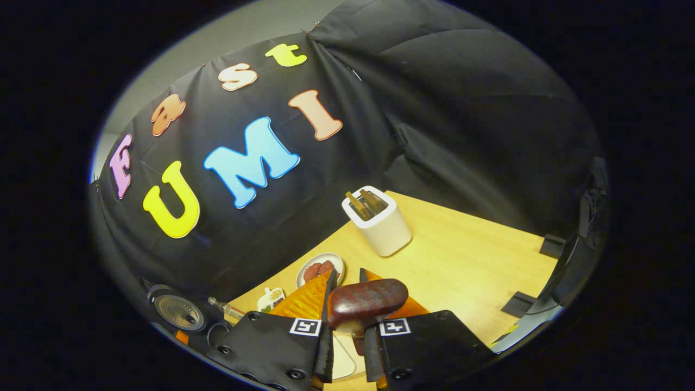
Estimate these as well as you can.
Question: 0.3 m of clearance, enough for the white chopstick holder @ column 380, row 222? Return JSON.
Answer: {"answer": true}

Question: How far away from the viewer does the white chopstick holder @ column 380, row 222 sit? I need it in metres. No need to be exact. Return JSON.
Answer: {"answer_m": 0.43}

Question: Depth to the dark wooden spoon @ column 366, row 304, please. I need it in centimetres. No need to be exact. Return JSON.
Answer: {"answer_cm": 6}

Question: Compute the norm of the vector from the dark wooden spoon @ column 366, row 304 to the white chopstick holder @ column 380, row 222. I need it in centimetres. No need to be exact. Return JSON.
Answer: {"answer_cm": 38}

